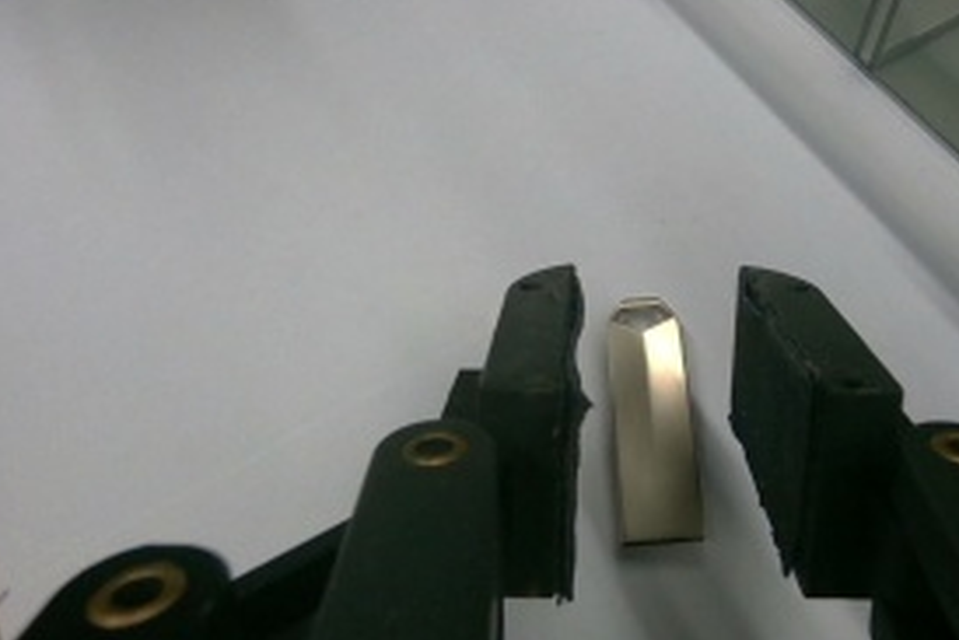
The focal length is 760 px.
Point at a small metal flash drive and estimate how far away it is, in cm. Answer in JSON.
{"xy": [656, 421], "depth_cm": 11.6}
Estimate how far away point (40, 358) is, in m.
0.129
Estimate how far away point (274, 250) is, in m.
0.137
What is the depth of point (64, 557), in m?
0.113
